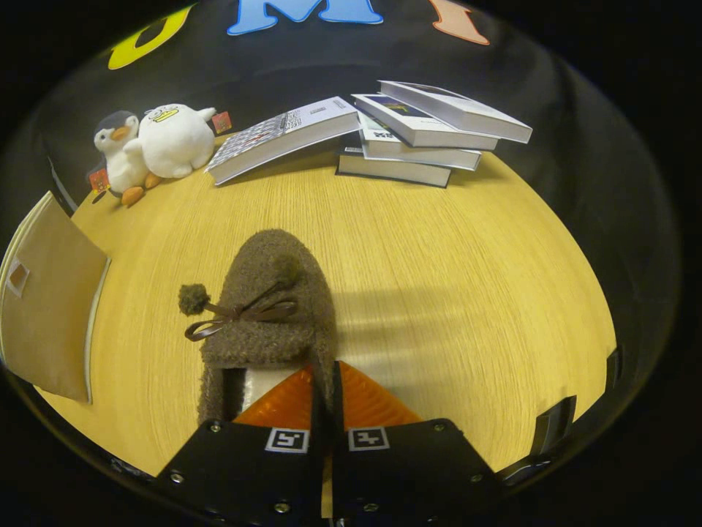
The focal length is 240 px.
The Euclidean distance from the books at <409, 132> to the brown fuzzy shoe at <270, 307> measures twenty-seven centimetres.
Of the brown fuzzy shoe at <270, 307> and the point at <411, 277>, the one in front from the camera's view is the brown fuzzy shoe at <270, 307>.
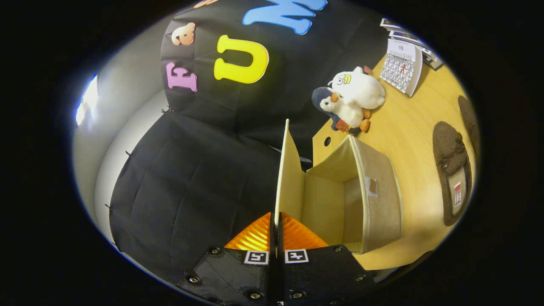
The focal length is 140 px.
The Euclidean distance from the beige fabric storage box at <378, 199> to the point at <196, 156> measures ninety-eight centimetres.
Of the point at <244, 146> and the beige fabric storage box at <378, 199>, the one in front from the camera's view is the beige fabric storage box at <378, 199>.
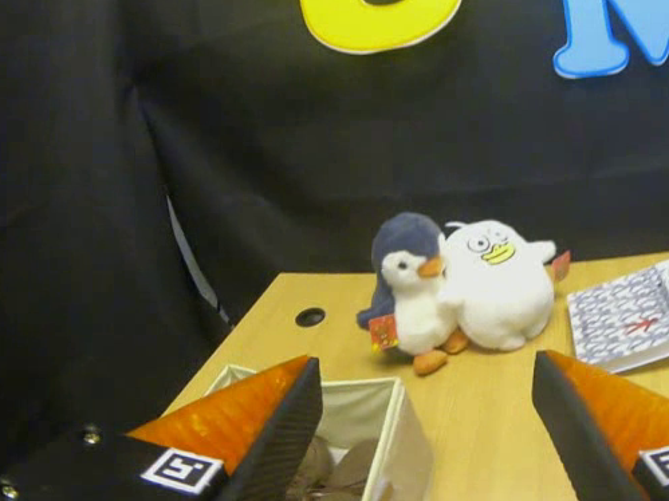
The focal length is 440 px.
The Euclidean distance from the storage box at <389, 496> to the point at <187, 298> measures ninety-two centimetres.
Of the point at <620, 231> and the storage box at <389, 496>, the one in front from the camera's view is the storage box at <389, 496>.
